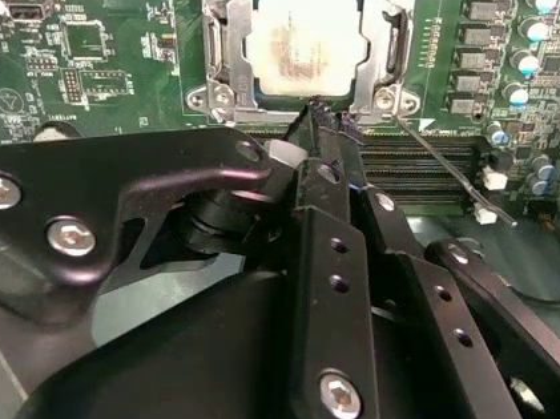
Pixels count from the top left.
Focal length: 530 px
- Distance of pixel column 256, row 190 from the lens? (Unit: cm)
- Roughly 10.9 centimeters from the viewpoint.
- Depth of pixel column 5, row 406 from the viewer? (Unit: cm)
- The camera is 6.5 centimeters from pixel column 5, row 406.
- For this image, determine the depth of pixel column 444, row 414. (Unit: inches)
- Roughly 2.9 inches from the viewpoint.
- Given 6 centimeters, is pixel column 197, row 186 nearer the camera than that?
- no
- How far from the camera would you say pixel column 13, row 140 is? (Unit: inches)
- Roughly 9.7 inches from the viewpoint.
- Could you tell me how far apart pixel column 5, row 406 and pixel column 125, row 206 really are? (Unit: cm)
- It's about 3.1 centimeters.
